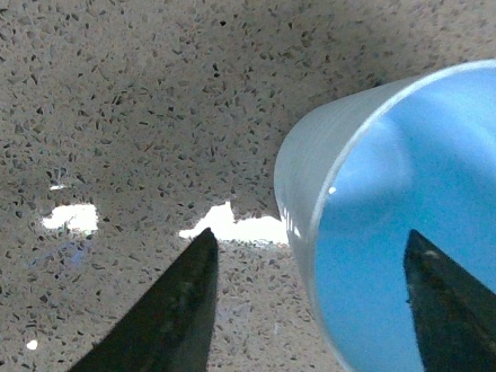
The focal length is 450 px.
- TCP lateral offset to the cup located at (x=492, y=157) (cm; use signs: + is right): +5.9
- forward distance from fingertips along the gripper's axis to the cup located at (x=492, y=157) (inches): 1.6
